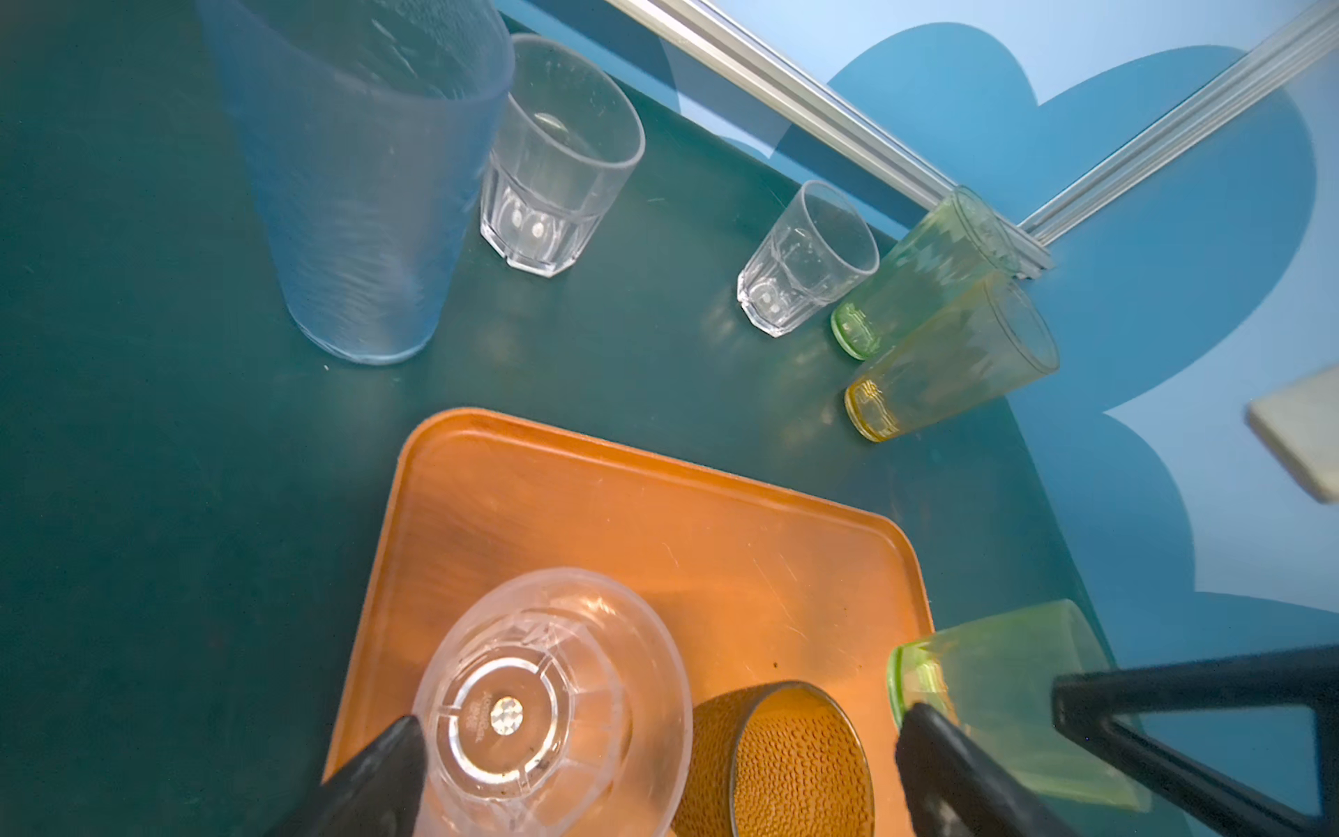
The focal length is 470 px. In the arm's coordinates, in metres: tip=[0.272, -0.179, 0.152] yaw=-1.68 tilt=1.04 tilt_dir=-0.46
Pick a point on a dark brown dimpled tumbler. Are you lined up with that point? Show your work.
Dark brown dimpled tumbler: at (778, 768)
Spot straight below the gripper: (493, 730)
Gap right in the picture ≈ 0.120 m
Gap up in the picture ≈ -0.016 m
Picture right, in the arm's axes = (cos(yaw), sin(yaw)) = (cos(-1.68), sin(-1.68)) = (-0.109, -0.994)
Picture up, in the arm's axes = (-sin(yaw), cos(yaw)) = (0.994, -0.109)
Move = gap right × picture right + gap up × picture up = 0.120 × (-0.109, -0.994) + (-0.016) × (0.994, -0.109) = (-0.029, -0.118) m
New position = tip + move = (0.272, -0.179) + (-0.029, -0.118) = (0.243, -0.297) m
Distance to move = √((-0.029)² + (-0.118)²) = 0.122 m
Lined up (within 0.02 m)? 0.122 ≥ 0.02, so no
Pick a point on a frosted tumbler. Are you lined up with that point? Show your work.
Frosted tumbler: at (583, 132)
Spot straight below the gripper: (493, 730)
Gap right in the picture ≈ -0.006 m, ignoring height (the point only appears right of the landing spot because of the viewpoint)
Gap up in the picture ≈ 0.304 m
Picture right, in the arm's axes = (cos(yaw), sin(yaw)) = (cos(-1.68), sin(-1.68)) = (-0.109, -0.994)
Picture up, in the arm's axes = (-sin(yaw), cos(yaw)) = (0.994, -0.109)
Move = gap right × picture right + gap up × picture up = -0.006 × (-0.109, -0.994) + 0.304 × (0.994, -0.109) = (0.303, -0.027) m
New position = tip + move = (0.272, -0.179) + (0.303, -0.027) = (0.575, -0.206) m
Distance to move = √(0.303² + (-0.027)²) = 0.304 m
Lined up (within 0.02 m)? 0.304 ≥ 0.02, so no
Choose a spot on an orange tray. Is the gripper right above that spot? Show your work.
Orange tray: at (778, 579)
Spot straight below the gripper: (493, 730)
Gap right in the picture ≈ 0.172 m
Gap up in the picture ≈ 0.078 m
Picture right, in the arm's axes = (cos(yaw), sin(yaw)) = (cos(-1.68), sin(-1.68)) = (-0.109, -0.994)
Picture up, in the arm's axes = (-sin(yaw), cos(yaw)) = (0.994, -0.109)
Move = gap right × picture right + gap up × picture up = 0.172 × (-0.109, -0.994) + 0.078 × (0.994, -0.109) = (0.059, -0.179) m
New position = tip + move = (0.272, -0.179) + (0.059, -0.179) = (0.331, -0.358) m
Distance to move = √(0.059² + (-0.179)²) = 0.188 m
Lined up (within 0.02 m)? 0.188 ≥ 0.02, so no
